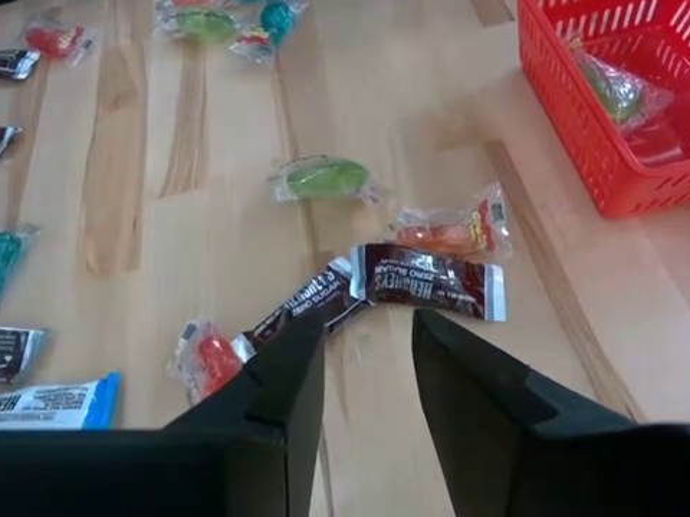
Query: What's the range from the camera to the red basket near 684,106?
Result: around 25.5 cm
Query: Say whether pixel 296,227 is located less than 14 cm from the camera that shot this. Write 1 for yes and 0 for no.
Result: 0
Query: How far from the camera would you say pixel 173,164 is?
Result: around 29.8 cm
